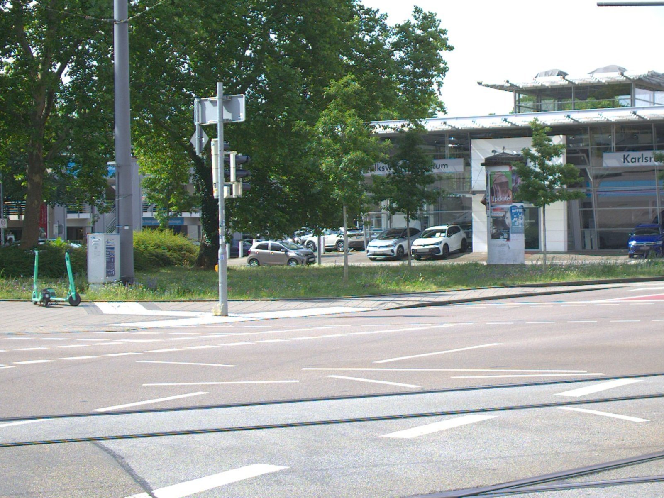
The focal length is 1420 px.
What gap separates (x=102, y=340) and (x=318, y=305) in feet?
31.9

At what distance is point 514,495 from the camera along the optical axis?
26.5 feet

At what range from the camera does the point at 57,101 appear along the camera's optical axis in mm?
49195

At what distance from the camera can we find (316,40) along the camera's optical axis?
1911 inches

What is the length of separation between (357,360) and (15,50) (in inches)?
1615

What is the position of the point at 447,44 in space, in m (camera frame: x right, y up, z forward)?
(4.43, 7.76, 54.26)

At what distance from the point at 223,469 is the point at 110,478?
2.33 ft

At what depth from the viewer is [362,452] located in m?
9.60

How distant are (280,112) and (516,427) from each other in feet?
128

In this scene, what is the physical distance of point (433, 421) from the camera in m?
11.4

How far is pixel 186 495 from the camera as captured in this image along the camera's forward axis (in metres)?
8.08

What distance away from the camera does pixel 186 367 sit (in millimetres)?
15965

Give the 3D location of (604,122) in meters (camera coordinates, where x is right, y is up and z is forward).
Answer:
(14.15, 6.53, 73.79)

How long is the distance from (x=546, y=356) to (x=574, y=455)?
6915mm

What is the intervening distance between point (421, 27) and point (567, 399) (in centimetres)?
4262

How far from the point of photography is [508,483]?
8.48 m

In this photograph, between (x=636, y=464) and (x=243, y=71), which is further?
(x=243, y=71)

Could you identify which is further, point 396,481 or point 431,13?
point 431,13

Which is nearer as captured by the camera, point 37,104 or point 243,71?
point 37,104

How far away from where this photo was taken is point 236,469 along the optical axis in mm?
8972

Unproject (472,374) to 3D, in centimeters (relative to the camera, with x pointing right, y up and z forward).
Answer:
(147, -130, 1484)

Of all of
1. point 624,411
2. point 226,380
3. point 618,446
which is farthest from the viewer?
point 226,380

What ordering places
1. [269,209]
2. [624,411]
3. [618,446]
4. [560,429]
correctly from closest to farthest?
[618,446]
[560,429]
[624,411]
[269,209]
